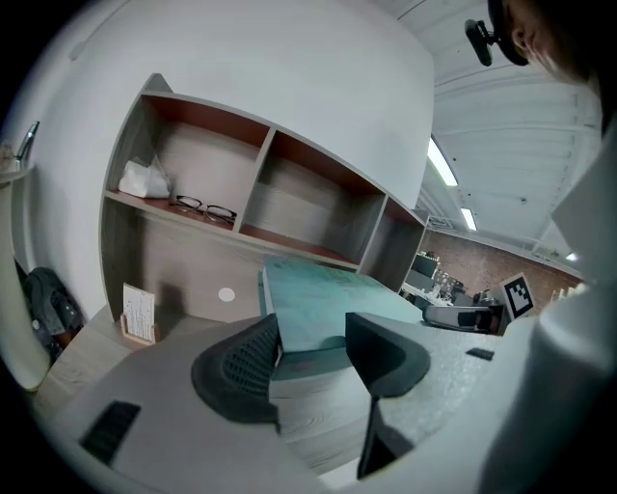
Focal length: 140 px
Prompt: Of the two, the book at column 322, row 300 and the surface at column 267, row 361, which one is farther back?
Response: Of the two, the book at column 322, row 300 and the surface at column 267, row 361, the farther is the book at column 322, row 300.

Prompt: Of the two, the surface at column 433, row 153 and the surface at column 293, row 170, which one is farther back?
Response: Of the two, the surface at column 433, row 153 and the surface at column 293, row 170, the farther is the surface at column 433, row 153.

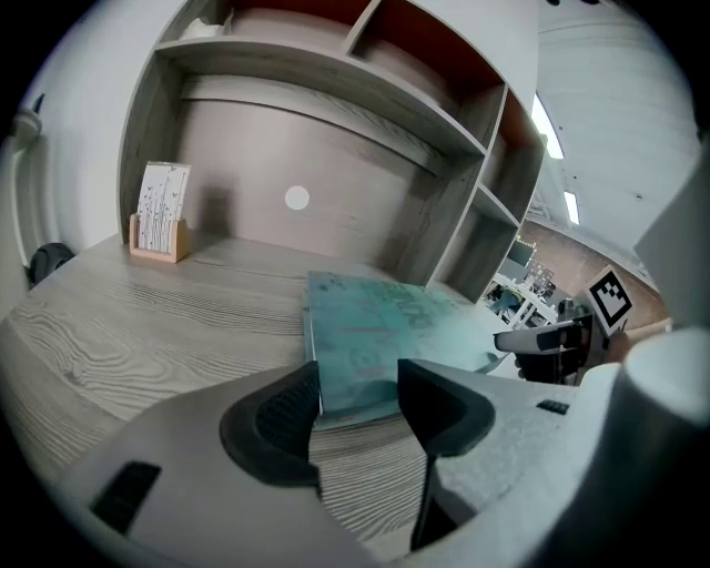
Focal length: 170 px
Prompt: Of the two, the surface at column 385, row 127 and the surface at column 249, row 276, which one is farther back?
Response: Of the two, the surface at column 385, row 127 and the surface at column 249, row 276, the farther is the surface at column 385, row 127.

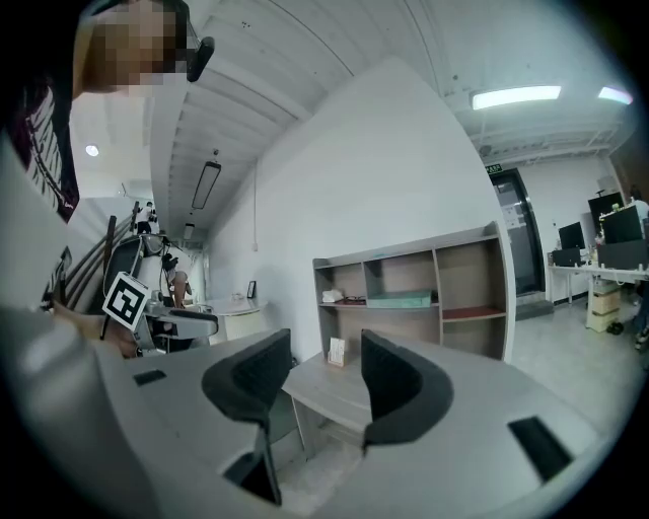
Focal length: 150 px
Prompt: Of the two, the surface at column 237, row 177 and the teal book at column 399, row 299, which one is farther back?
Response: Of the two, the surface at column 237, row 177 and the teal book at column 399, row 299, the farther is the surface at column 237, row 177.

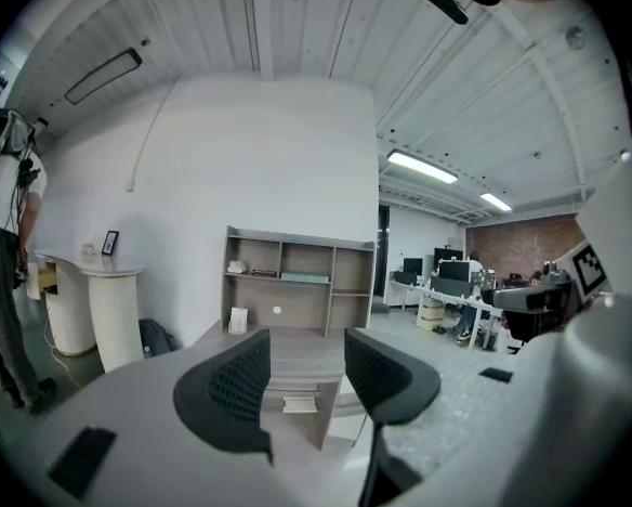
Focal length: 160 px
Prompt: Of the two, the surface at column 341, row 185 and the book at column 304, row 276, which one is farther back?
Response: Of the two, the surface at column 341, row 185 and the book at column 304, row 276, the farther is the surface at column 341, row 185.

